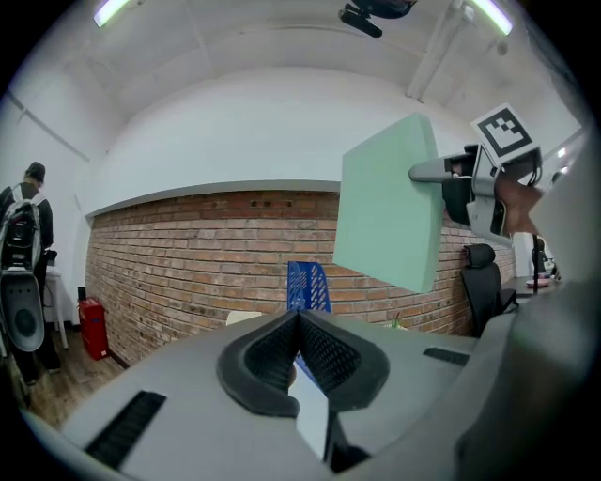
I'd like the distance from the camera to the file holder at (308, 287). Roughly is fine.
The distance from the camera to the file holder at (308, 287) comes out to 46 cm.

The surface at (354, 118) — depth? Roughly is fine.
From the viewpoint of this photo, the surface at (354, 118) is 69 cm away.

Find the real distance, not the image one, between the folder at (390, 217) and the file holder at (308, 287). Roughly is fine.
The distance separating the folder at (390, 217) and the file holder at (308, 287) is roughly 33 cm.

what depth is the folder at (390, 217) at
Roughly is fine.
The camera sees the folder at (390, 217) at a depth of 23 cm.

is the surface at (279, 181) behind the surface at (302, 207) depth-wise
No.

